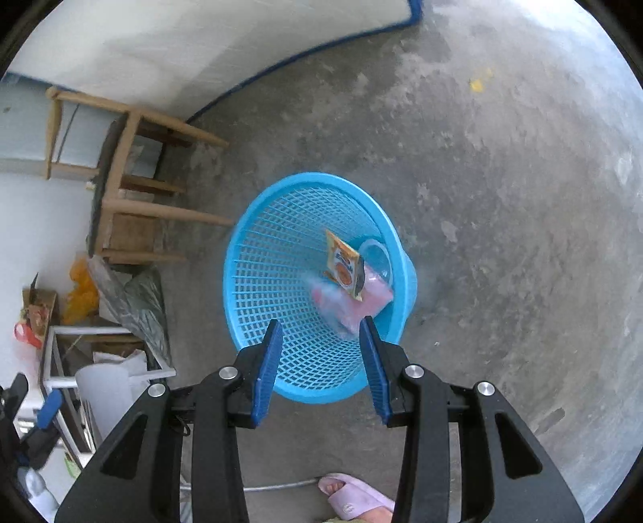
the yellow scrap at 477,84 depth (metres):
0.308
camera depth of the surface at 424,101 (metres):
0.377
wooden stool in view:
yes
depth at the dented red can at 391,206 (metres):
not in the image
